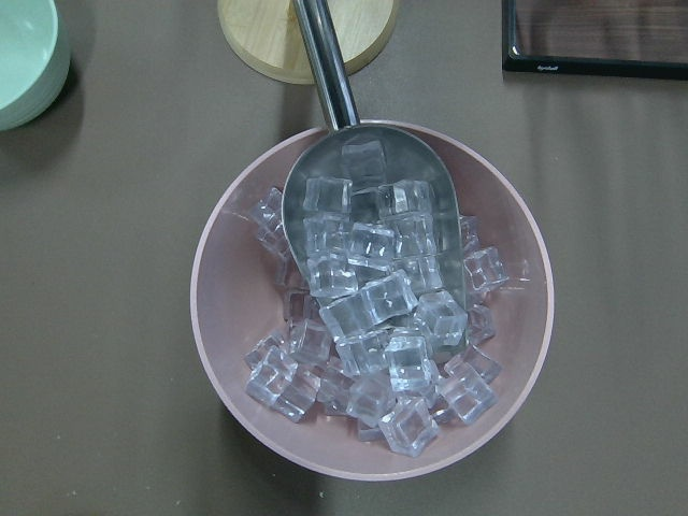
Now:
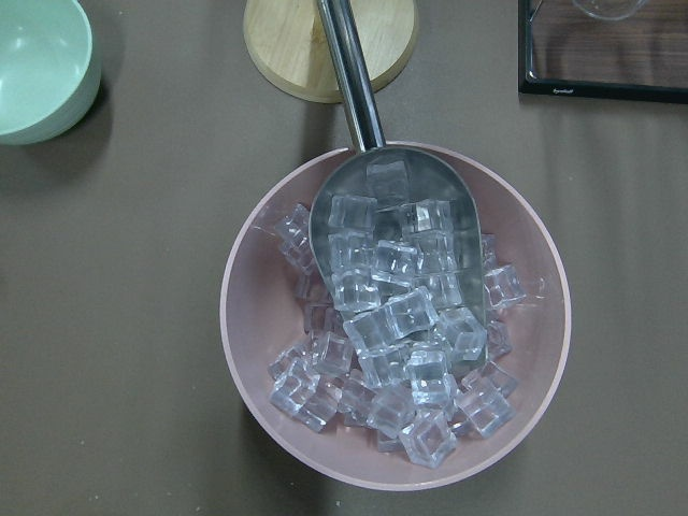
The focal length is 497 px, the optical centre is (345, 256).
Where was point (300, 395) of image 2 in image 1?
[276, 384]
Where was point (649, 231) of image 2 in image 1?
[637, 211]
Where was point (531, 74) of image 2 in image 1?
[515, 51]
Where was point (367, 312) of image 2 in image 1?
[343, 297]
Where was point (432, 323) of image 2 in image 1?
[410, 307]
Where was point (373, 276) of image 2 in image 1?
[350, 261]
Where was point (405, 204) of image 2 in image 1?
[382, 186]
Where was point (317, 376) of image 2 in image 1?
[295, 365]
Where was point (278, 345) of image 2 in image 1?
[256, 334]
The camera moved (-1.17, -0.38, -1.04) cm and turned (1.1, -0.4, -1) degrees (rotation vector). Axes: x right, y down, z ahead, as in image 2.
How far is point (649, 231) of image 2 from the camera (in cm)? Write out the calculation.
Match in image 1: (637, 211)
Lens distortion: small
Without the rotation = (637, 211) rotated by (-1.1, 0.4, 1) degrees = (642, 226)
Disparity in x = 642 - 649 = -7 px, too small to triangulate
Depth: about 38.8 cm
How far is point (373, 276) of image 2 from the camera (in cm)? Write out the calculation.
Match in image 1: (350, 261)
Lens distortion: small
Without the rotation = (350, 261) rotated by (-1.1, 0.4, 1) degrees = (353, 271)
Disparity in x = 353 - 373 = -20 px
Pixels from centre = 353 - 345 = 8 px
Depth = (focal length * move right - pixels from centre * move ahead) / disparity = (497 * (-1.17) - 8 * (-1.04)) / (-20) = (-581.49 - (-8.32)) / (-20) = -573.17 / (-20) = 28.7 cm
